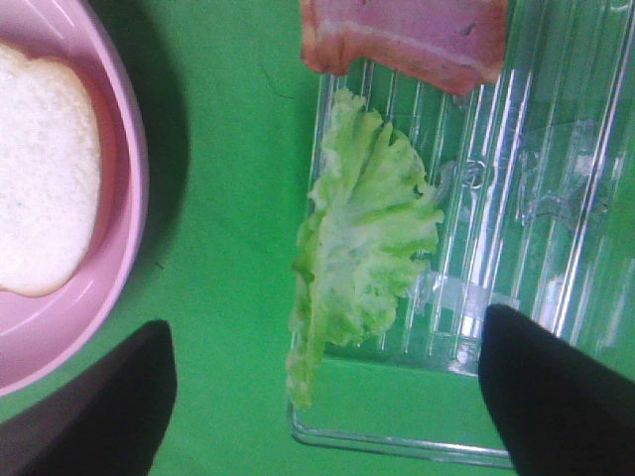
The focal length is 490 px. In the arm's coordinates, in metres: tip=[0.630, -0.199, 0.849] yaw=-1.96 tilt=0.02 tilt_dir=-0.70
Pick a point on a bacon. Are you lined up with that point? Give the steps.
Bacon: pixel (446, 44)
Spot straight below the gripper: (315, 302)
Offset right in the picture ≈ 0.051 m
Offset up in the picture ≈ 0.070 m
Picture right, in the arm's axes = (cos(yaw), sin(yaw)) = (cos(-1.96), sin(-1.96)) = (-0.379, -0.925)
Picture up, in the arm's axes = (-sin(yaw), cos(yaw)) = (0.925, -0.379)
Move = offset right · picture right + offset up · picture up = 0.051 · (-0.379, -0.925) + 0.070 · (0.925, -0.379) = (0.045, -0.074) m
New position = tip + move = (0.630, -0.199) + (0.045, -0.074) = (0.675, -0.273) m
Distance to move = √(0.045² + (-0.074)²) = 0.087 m
Lined up (within 0.02 m)? 0.087 ≥ 0.02, so no
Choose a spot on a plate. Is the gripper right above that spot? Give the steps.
Plate: pixel (45, 329)
Spot straight below the gripper: (315, 302)
Offset right in the picture ≈ -0.115 m
Offset up in the picture ≈ -0.051 m
Picture right, in the arm's axes = (cos(yaw), sin(yaw)) = (cos(-1.96), sin(-1.96)) = (-0.379, -0.925)
Picture up, in the arm's axes = (-sin(yaw), cos(yaw)) = (0.925, -0.379)
Move = offset right · picture right + offset up · picture up = -0.115 · (-0.379, -0.925) + (-0.051) · (0.925, -0.379) = (-0.004, 0.126) m
New position = tip + move = (0.630, -0.199) + (-0.004, 0.126) = (0.626, -0.073) m
Distance to move = √((-0.004)² + 0.126²) = 0.126 m
Lined up (within 0.02 m)? 0.126 ≥ 0.02, so no
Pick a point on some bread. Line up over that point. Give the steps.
Bread: pixel (52, 138)
Spot straight below the gripper: (315, 302)
Offset right in the picture ≈ -0.096 m
Offset up in the picture ≈ 0.035 m
Picture right, in the arm's axes = (cos(yaw), sin(yaw)) = (cos(-1.96), sin(-1.96)) = (-0.379, -0.925)
Picture up, in the arm's axes = (-sin(yaw), cos(yaw)) = (0.925, -0.379)
Move = offset right · picture right + offset up · picture up = -0.096 · (-0.379, -0.925) + 0.035 · (0.925, -0.379) = (0.069, 0.076) m
New position = tip + move = (0.630, -0.199) + (0.069, 0.076) = (0.699, -0.123) m
Distance to move = √(0.069² + 0.076²) = 0.103 m
Lined up already (within 0.02 m)? 0.103 ≥ 0.02, so no
